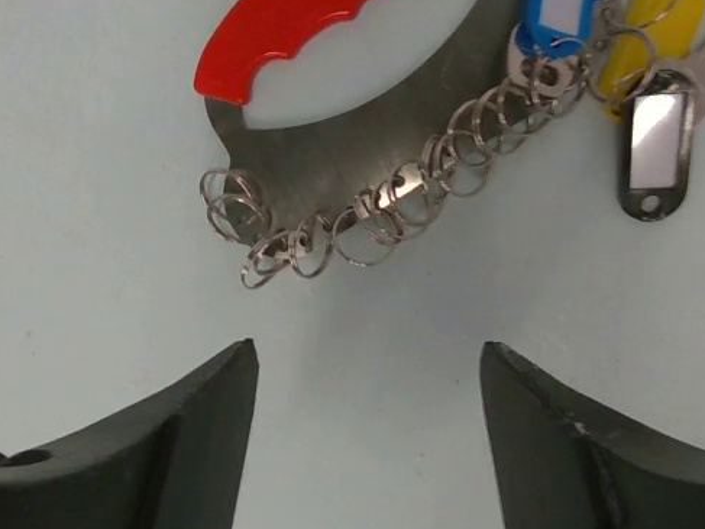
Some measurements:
How far should I advance the hand so its fingertips are level with the yellow tag at (x=673, y=34)? 3.8 in
The blue tag at (x=558, y=18), left of the hand or right of it? right
What's the approach-axis offset to the red curved grip from the fingertips? 4.6 in
Does the end effector have to travel left to line up with the yellow tag at (x=673, y=34)? nope
Can you tell me the distance from the gripper's fingers to the silver key at (x=702, y=65)? 5.7 in
Determine the left-right offset of the red curved grip from the fingertips. left: 1.0 in
